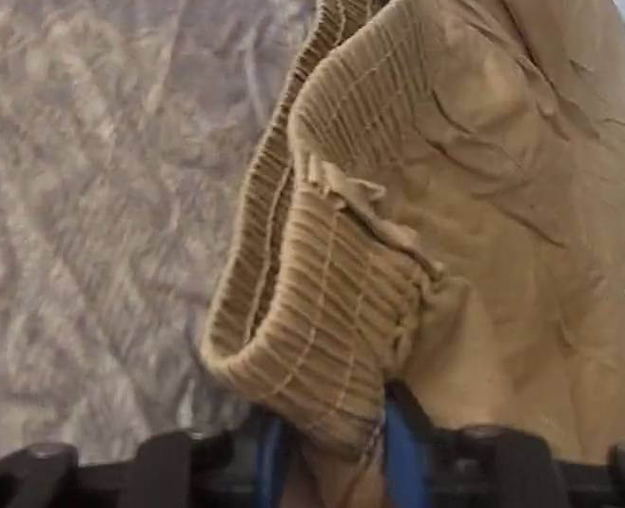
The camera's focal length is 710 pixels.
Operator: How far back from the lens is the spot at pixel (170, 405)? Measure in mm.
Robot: 145 mm
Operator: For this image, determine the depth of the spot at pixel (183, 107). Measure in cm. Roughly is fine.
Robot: 16 cm
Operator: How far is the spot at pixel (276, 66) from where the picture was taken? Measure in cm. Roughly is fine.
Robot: 19 cm
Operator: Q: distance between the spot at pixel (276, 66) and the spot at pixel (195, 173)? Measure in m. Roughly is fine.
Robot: 0.04 m
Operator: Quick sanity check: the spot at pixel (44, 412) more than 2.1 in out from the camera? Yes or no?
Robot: yes
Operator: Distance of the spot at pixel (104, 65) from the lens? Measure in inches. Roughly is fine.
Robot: 6 in
